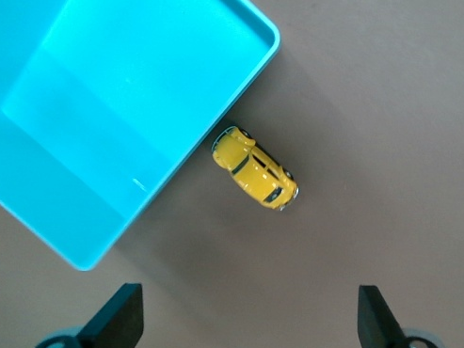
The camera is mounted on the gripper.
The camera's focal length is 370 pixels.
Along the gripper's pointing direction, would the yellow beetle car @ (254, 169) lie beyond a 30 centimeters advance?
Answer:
no
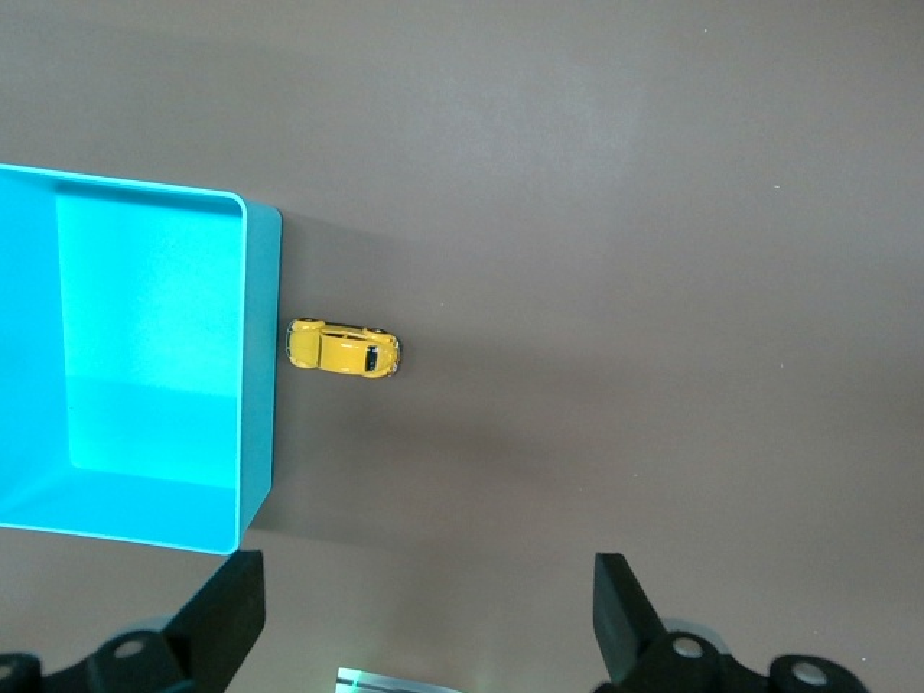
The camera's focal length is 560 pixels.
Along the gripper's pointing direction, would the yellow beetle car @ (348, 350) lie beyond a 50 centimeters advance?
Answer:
no
